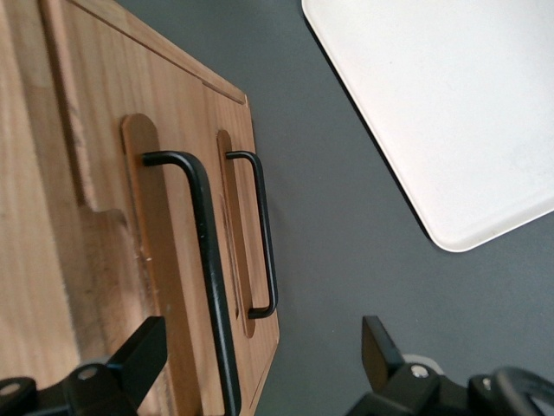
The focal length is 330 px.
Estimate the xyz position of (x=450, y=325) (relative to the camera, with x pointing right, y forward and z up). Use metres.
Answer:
(0.226, 0.441, -0.156)

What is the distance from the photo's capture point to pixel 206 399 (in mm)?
218

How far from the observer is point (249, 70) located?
0.436m

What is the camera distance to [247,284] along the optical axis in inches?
13.54

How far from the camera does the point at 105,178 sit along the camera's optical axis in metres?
0.152

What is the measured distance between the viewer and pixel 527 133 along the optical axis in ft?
1.276

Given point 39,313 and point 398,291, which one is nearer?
point 39,313

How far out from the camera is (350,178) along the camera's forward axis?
43.5cm

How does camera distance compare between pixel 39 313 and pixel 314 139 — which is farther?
pixel 314 139

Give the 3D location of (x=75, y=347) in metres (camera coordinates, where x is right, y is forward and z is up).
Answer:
(-0.082, 0.132, -0.056)

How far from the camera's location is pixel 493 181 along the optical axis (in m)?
0.403

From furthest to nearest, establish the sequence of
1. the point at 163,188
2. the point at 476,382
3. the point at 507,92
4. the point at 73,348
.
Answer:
the point at 507,92
the point at 163,188
the point at 73,348
the point at 476,382

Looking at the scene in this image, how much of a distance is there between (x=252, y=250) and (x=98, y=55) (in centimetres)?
26.2

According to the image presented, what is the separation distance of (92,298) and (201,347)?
99 millimetres

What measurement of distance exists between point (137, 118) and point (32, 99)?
55 millimetres

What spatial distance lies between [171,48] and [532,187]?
422 millimetres

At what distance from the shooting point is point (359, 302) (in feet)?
1.506

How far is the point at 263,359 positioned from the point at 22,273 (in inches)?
12.21

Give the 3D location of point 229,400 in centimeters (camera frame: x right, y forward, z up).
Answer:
(-2.9, 18.5, -10.7)

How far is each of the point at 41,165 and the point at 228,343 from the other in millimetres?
127

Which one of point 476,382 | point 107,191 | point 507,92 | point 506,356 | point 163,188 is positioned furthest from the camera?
point 506,356

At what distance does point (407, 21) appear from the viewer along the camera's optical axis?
1.291ft

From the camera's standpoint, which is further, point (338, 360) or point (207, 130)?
point (338, 360)
